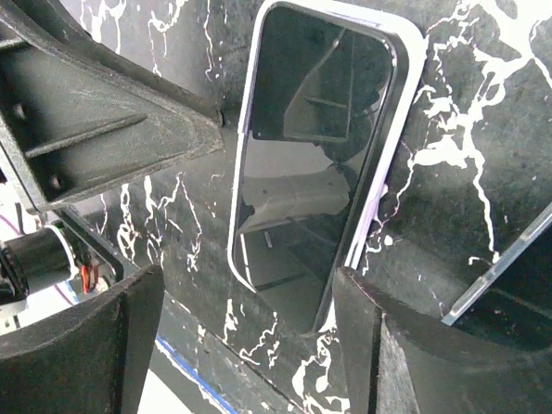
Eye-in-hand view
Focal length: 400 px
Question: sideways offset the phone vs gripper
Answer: 3.5 centimeters right

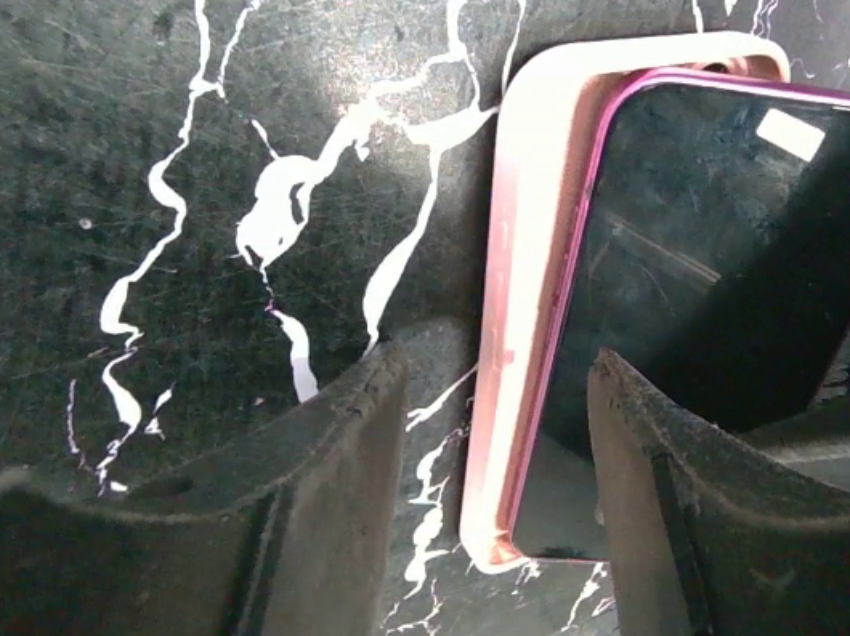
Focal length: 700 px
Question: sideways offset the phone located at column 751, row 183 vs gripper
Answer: 5.6 centimeters right

